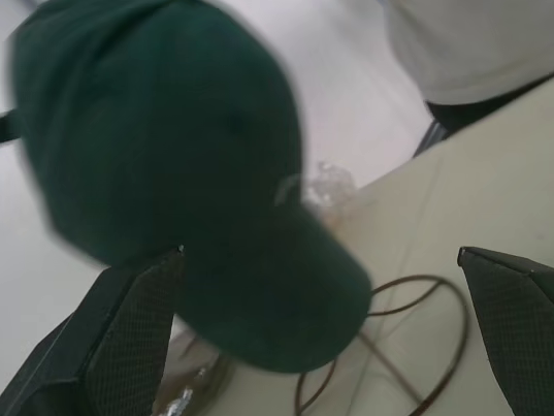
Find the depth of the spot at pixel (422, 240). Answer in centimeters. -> 39.4 centimeters
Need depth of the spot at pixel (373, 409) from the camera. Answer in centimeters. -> 26.0 centimeters
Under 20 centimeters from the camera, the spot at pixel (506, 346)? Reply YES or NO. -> YES
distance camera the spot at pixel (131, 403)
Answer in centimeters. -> 6.8 centimeters
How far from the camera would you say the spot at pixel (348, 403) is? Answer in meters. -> 0.284 meters
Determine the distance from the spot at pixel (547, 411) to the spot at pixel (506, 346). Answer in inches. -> 0.6 inches
